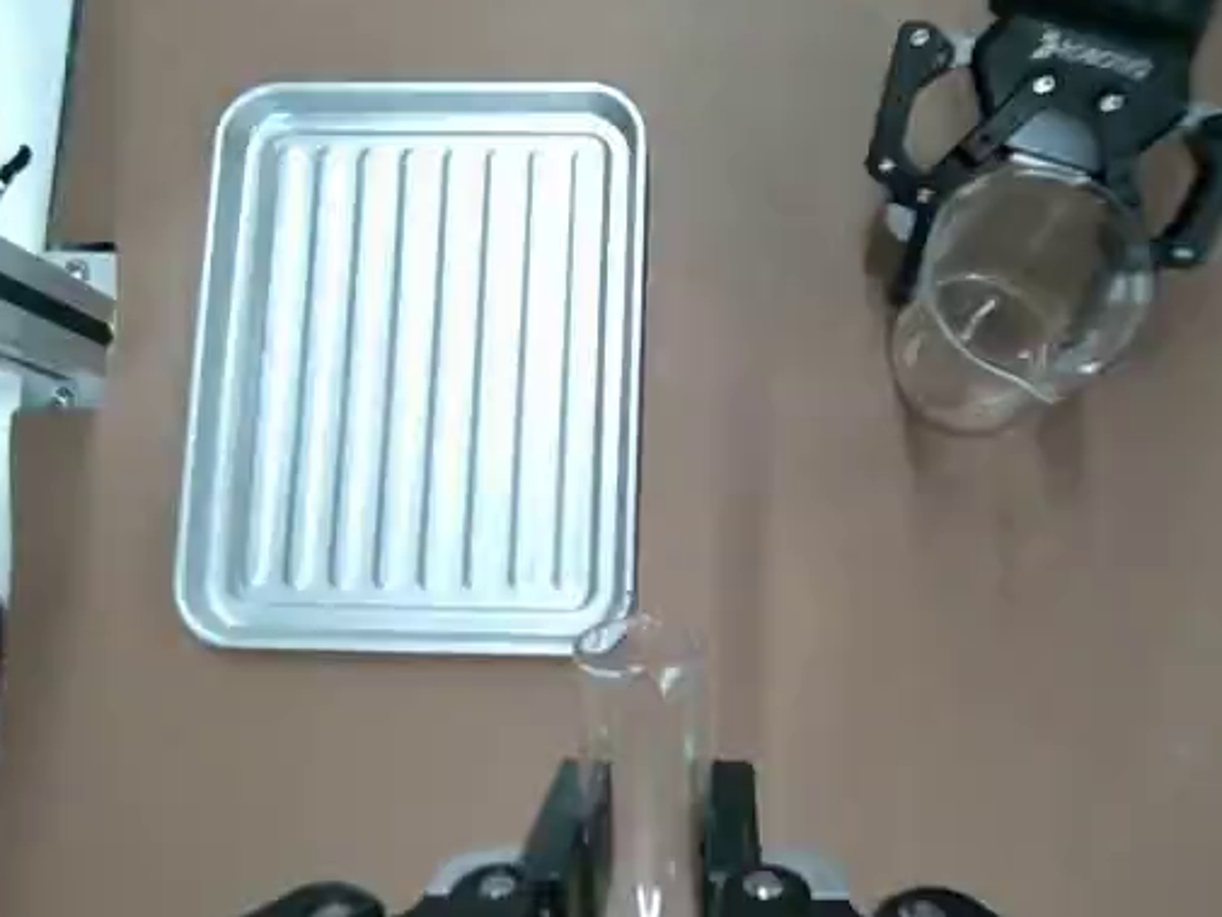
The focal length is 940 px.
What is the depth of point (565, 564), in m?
0.409
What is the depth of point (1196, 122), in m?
0.346
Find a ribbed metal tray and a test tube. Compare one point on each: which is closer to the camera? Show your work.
Ribbed metal tray: pixel (410, 463), depth: about 41.8 cm
Test tube: pixel (642, 664), depth: about 13.6 cm
Compare the depths: 13.6 < 41.8
Answer: test tube
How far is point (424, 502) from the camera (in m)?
0.415
